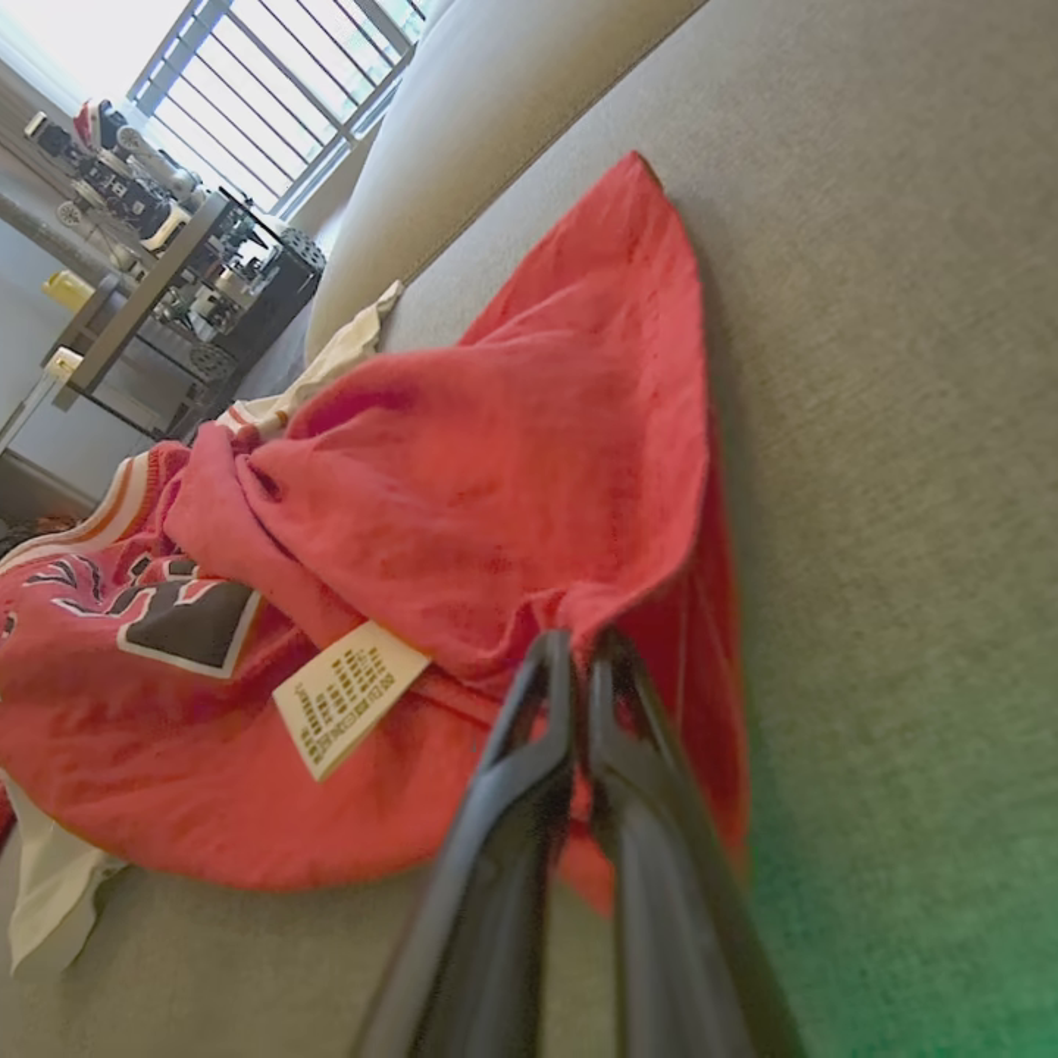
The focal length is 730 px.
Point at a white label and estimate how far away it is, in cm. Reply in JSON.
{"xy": [344, 688], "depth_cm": 13.7}
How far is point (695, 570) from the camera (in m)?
0.111
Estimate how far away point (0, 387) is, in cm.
269.6
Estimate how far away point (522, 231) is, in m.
0.265
